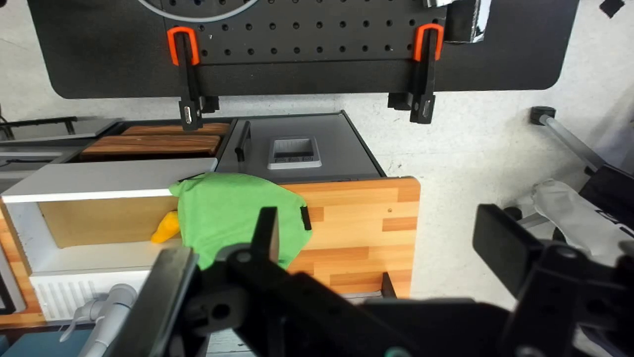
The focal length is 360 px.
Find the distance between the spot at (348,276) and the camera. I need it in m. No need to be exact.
0.69 m
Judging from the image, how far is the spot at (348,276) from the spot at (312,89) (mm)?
400 mm
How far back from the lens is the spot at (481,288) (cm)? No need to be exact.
138 cm
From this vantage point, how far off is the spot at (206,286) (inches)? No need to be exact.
4 in
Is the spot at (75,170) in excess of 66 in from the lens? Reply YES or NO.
NO
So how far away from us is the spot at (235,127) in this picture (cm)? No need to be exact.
95 cm
